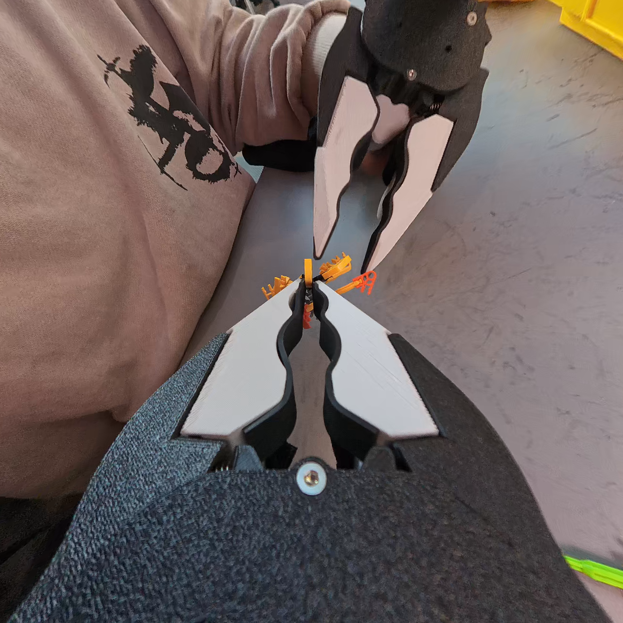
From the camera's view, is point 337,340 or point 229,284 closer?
point 337,340

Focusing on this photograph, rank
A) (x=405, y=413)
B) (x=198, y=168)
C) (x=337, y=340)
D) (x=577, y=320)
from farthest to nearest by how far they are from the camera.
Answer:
(x=198, y=168) > (x=577, y=320) > (x=337, y=340) > (x=405, y=413)

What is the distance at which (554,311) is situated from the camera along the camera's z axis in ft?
0.52

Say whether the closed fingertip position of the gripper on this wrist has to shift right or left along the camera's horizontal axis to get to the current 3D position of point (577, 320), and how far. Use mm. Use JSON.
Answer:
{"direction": "right", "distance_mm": 155}

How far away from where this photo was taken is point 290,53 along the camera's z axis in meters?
0.24

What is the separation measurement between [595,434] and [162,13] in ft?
1.54

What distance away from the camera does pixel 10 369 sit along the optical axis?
0.17 m

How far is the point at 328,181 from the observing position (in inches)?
6.26

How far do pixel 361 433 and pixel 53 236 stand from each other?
0.24 metres

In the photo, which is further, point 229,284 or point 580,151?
point 229,284

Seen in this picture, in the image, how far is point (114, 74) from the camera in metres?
0.23

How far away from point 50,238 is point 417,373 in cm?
25.0

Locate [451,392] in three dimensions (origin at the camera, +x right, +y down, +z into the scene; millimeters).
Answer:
(40, 23, 75)

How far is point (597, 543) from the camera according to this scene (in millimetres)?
118

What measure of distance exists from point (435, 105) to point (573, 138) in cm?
12.4

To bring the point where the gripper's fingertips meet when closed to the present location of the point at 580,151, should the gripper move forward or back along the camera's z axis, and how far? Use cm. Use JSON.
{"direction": "forward", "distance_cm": 3.7}

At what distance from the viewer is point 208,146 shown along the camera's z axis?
0.904 feet

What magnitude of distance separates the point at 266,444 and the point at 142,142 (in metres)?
0.28

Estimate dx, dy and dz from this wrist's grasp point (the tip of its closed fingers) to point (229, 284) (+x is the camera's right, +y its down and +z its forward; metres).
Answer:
(-0.091, -0.016, 0.137)

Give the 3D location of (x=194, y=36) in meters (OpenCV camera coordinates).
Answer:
(-0.126, -0.296, 0.282)

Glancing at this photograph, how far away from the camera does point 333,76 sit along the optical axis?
0.15 m

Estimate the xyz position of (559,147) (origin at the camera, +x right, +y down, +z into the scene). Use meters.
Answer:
(0.187, -0.123, 0.197)

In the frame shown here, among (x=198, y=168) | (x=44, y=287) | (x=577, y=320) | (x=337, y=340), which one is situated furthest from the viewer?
(x=198, y=168)

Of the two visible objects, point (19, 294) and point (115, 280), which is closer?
point (19, 294)

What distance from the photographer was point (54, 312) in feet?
0.61

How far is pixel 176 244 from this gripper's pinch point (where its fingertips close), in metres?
0.16
